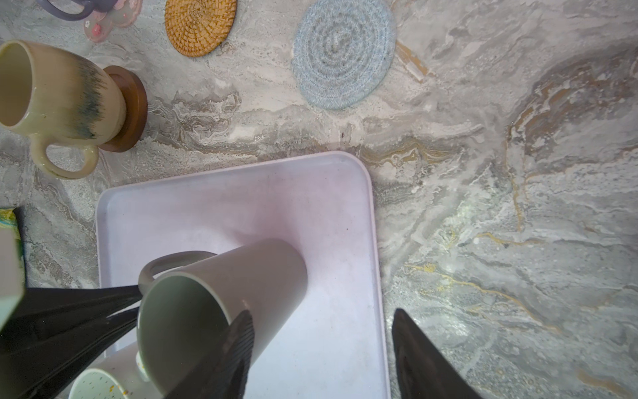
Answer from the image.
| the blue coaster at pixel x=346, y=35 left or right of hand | right |
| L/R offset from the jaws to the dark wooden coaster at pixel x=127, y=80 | 260 millimetres left |
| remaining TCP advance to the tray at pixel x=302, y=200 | 145 millimetres |
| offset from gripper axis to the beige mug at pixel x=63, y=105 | 269 millimetres left, 62 millimetres up |
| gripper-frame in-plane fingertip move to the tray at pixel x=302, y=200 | 19 millimetres left, 21 millimetres down |
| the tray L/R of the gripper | left |
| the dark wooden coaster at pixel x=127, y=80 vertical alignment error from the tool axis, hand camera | 82 millimetres up |
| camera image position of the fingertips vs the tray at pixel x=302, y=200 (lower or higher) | lower |
